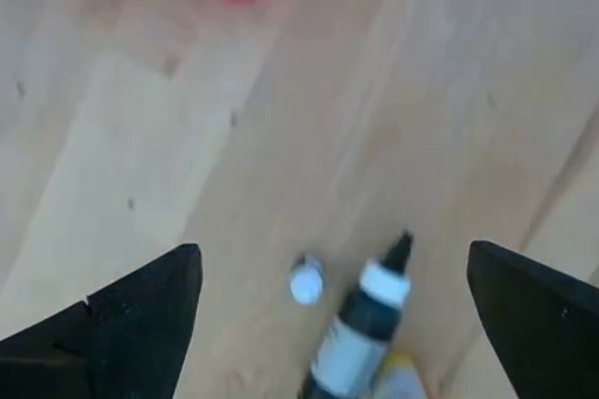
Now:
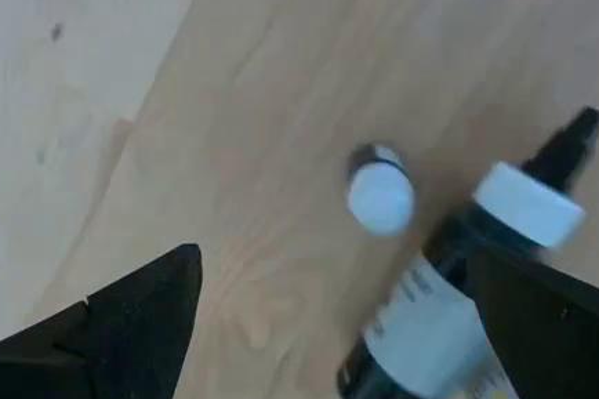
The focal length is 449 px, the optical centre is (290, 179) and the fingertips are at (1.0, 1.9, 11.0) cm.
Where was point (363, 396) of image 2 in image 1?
out of view
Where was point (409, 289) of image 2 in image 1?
[331, 336]
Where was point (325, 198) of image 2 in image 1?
[281, 286]
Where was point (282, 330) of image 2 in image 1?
[263, 374]
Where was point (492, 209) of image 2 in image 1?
[367, 287]
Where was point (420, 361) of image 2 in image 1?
[341, 378]
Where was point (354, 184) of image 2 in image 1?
[293, 278]
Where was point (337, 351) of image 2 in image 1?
[297, 383]
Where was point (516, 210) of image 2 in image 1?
[379, 287]
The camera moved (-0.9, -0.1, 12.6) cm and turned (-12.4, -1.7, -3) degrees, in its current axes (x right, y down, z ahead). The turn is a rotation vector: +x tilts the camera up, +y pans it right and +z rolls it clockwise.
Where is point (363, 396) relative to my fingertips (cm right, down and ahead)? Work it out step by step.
In image 1: out of view, so can't triangulate
Estimated depth ≈ 14.8 cm
Right of the camera = (x - centre x) * depth / focal length = (363 - 290) * 14.8 / 449 = 2.4 cm
Down from the camera = (y - centre y) * depth / focal length = (396 - 179) * 14.8 / 449 = 7.2 cm
From the fingertips = (right, down, depth) - fingertips = (2.4, 7.2, 14.8) - (1.0, 1.9, 11.0) = (1.4, 5.3, 3.8) cm
Would closing now pinch that exact spot? no
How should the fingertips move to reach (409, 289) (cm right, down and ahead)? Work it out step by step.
In image 1: (331, 336)
Lens distortion: small
Without the rotation = (331, 336) rotated by (12.4, 1.7, 3) degrees = (337, 236)
Disparity in x = 337 - 409 = -72 px
Pixels from centre = 337 - 290 = 47 px
Depth = (focal length * move right - pixels from centre * move ahead) / disparity = (449 * (-0.9) - 47 * 12.6) / (-72) = (-404.1 - 592.2) / (-72) = -996.3 / (-72) = 13.8 cm
Right of the camera = (x - centre x) * depth / focal length = (409 - 290) * 13.8 / 449 = 3.7 cm
Down from the camera = (y - centre y) * depth / focal length = (289 - 179) * 13.8 / 449 = 3.4 cm
From the fingertips = (right, down, depth) - fingertips = (3.7, 3.4, 13.8) - (1.0, 1.9, 11.0) = (2.7, 1.5, 2.8) cm
Would closing now pinch that exact spot? no
